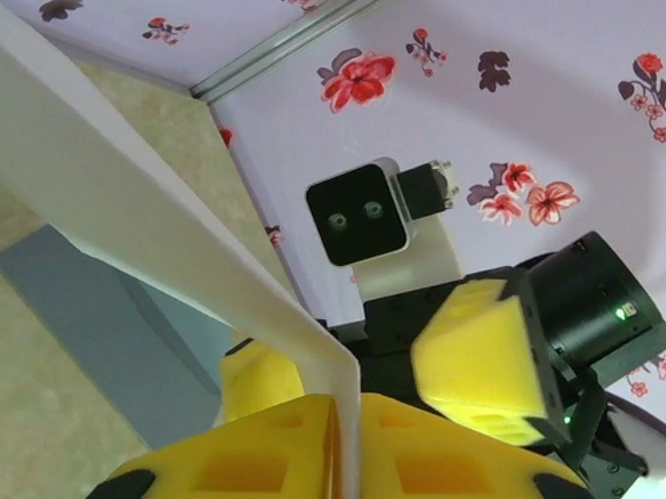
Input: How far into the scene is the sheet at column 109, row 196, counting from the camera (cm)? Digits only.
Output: 7.6
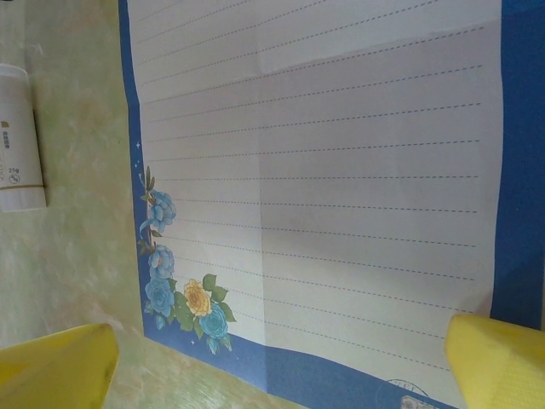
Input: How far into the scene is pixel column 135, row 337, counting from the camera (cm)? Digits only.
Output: 18.8
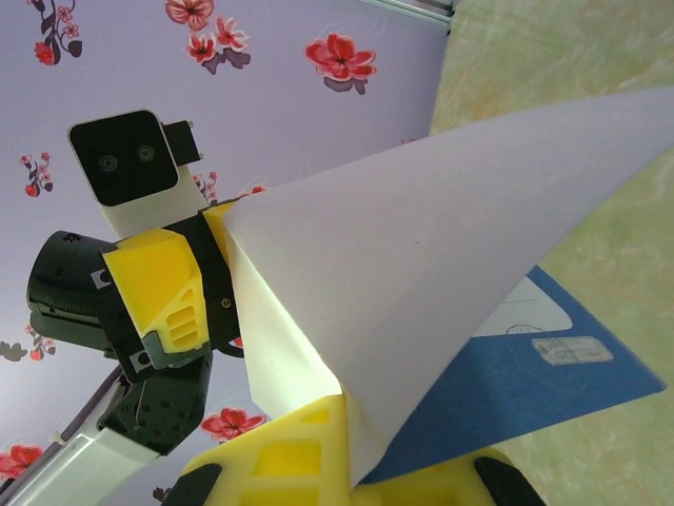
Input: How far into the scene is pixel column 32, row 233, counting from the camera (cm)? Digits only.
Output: 63.0
